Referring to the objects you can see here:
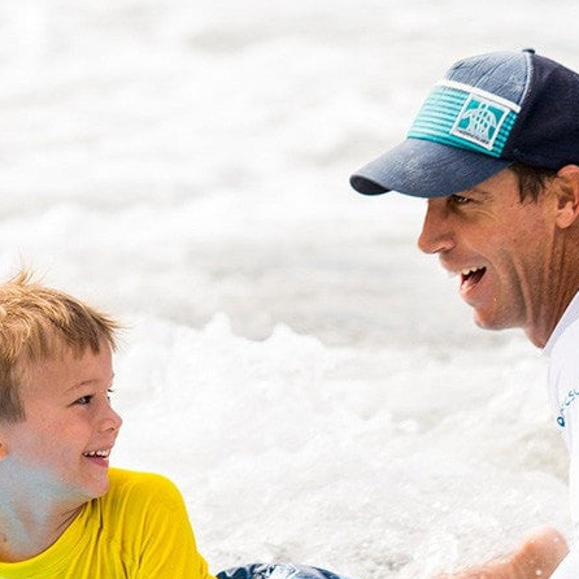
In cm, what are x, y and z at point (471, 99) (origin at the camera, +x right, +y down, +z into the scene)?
(28, -29, 559)

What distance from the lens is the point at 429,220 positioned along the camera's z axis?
5677 millimetres

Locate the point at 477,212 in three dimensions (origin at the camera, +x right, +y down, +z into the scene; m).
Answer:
(0.29, -0.12, 5.60)

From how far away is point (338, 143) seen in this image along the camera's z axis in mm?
16492

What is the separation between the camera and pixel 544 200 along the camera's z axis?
5566 millimetres

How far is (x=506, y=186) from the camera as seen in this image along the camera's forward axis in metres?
5.56

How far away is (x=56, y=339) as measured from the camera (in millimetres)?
5420

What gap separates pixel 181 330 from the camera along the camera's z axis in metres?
11.9

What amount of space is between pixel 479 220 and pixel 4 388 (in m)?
0.78

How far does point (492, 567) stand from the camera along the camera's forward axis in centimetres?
774

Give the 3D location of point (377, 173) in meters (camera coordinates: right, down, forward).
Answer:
(0.14, -0.18, 5.70)

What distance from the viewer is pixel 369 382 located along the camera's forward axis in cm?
1135

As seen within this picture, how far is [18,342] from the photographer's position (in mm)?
5396
